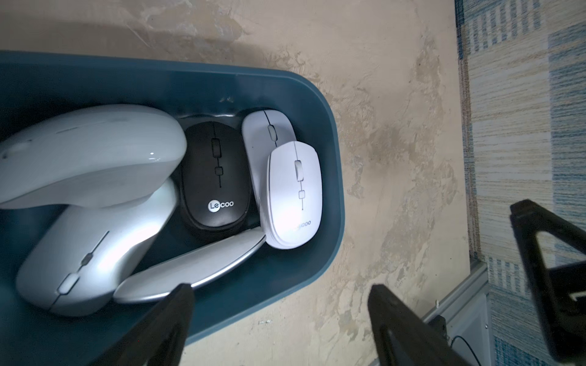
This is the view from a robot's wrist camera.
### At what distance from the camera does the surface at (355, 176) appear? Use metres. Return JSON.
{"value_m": 0.279}

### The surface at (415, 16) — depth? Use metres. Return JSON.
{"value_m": 0.332}

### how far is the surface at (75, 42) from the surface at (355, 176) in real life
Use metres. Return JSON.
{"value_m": 0.293}

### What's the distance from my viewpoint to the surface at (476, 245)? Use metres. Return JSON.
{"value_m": 0.497}

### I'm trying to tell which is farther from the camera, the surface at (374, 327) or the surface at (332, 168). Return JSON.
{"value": "surface at (332, 168)"}

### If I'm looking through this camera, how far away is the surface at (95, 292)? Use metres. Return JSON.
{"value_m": 0.136}

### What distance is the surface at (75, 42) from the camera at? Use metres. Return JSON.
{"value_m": 0.146}

